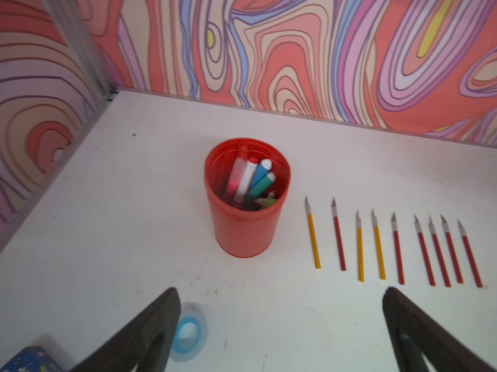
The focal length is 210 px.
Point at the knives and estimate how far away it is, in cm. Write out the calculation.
Pixel: (398, 254)
Opposite edges: (393, 213), (402, 284)
Span in the image = √((402 − 393)² + (284 − 213)²) = 72 px
True span ≈ 13.0 cm
Distance = focal length × true span ÷ span in the image = 210 × 13.0 ÷ 72 = 37.9 cm
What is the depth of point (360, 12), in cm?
43.2
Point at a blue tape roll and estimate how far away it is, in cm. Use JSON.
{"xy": [187, 333], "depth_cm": 27.1}
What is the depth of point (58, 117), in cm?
41.8
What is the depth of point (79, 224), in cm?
32.6
